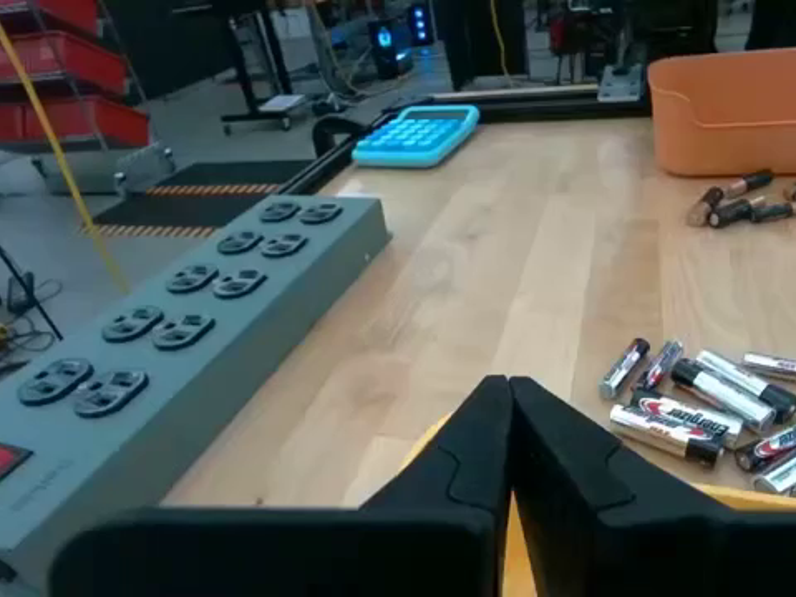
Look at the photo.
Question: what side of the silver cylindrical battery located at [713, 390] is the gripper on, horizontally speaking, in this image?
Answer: left

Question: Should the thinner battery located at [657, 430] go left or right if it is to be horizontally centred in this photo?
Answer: left

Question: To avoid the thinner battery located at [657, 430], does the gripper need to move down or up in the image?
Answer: up

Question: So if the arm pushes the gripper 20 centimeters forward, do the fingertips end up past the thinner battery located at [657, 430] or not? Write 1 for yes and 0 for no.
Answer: 1

